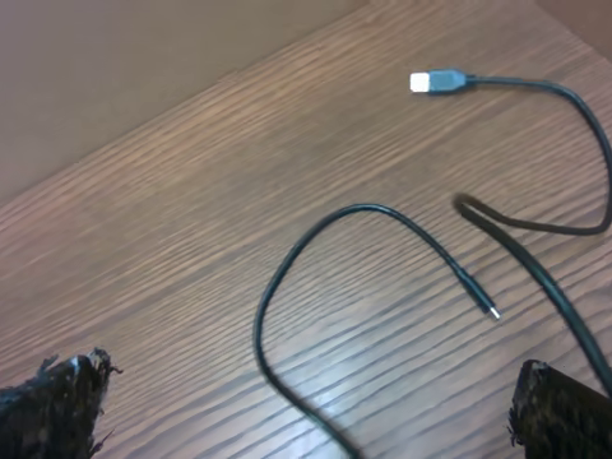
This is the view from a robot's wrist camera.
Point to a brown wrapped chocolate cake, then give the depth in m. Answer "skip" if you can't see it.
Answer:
skip
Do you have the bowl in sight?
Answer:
no
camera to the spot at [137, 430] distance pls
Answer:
Around 0.272 meters.
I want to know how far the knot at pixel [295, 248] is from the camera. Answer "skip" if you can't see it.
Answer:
skip
